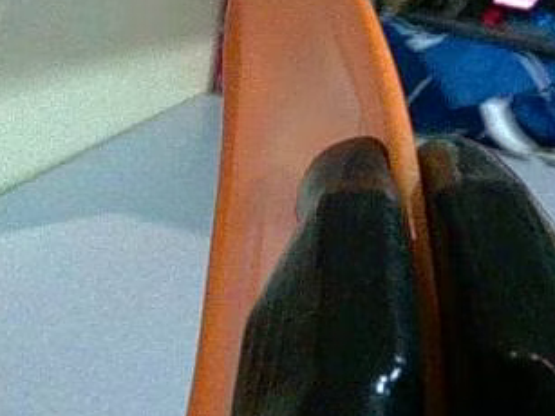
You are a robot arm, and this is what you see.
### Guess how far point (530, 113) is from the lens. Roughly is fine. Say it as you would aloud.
nine hundred ninety millimetres

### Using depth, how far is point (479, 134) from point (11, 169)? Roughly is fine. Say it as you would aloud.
six hundred twenty-three millimetres

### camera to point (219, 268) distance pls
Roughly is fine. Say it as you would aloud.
two hundred thirty millimetres

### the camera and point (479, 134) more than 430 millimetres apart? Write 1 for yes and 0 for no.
1

